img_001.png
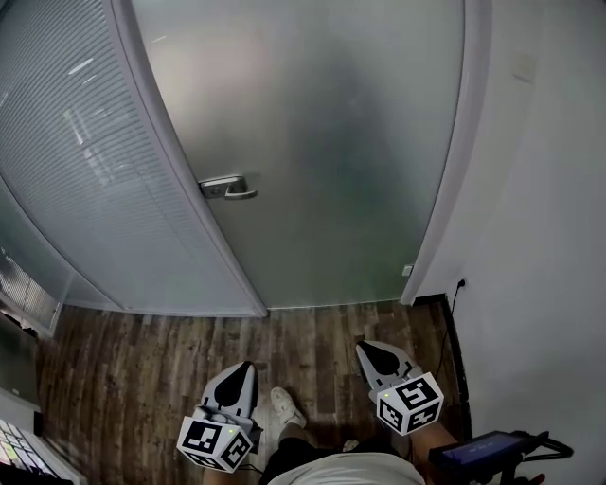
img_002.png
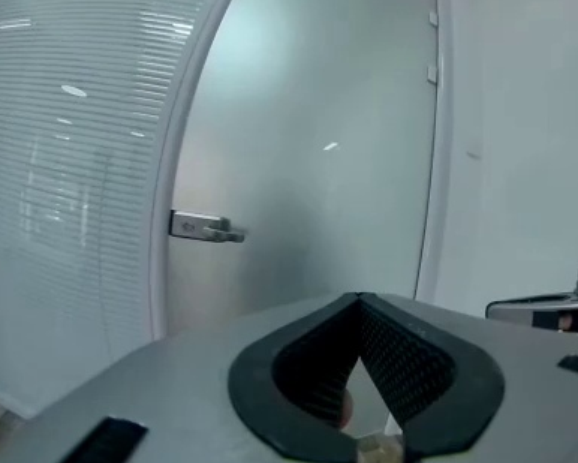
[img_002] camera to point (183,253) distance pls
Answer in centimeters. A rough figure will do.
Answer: 67
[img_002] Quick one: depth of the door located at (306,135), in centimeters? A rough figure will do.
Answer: 64
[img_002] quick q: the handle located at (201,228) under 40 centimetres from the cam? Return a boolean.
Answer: False
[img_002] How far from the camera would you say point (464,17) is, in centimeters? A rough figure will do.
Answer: 58
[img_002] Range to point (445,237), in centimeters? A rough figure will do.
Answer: 76
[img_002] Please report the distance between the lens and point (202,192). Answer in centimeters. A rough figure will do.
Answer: 64
